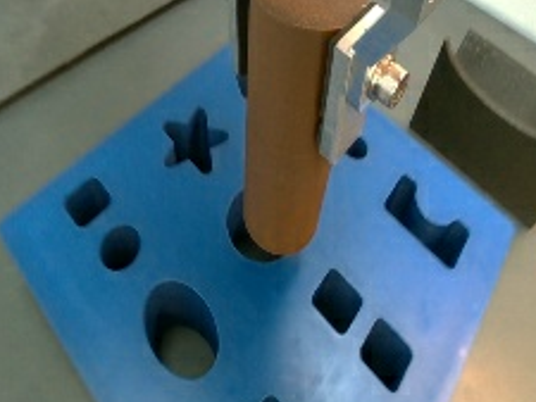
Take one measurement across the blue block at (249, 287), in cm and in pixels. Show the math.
Physical size ≈ 25.3 cm
Edge pixels: (31, 197), (458, 373)
Apparent size = √((458 - 31)² + (373 - 197)²) = 462 px
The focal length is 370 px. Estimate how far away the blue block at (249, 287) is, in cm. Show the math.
Distance = focal length × physical size / apparent size = 370 × 25.3 / 462 = 20.3 cm
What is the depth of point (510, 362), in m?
0.25
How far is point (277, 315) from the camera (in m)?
0.20
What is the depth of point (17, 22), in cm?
32.1
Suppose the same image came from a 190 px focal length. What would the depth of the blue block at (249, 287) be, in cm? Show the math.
Distance = focal length × physical size / apparent size = 190 × 25.3 / 462 = 10.4 cm
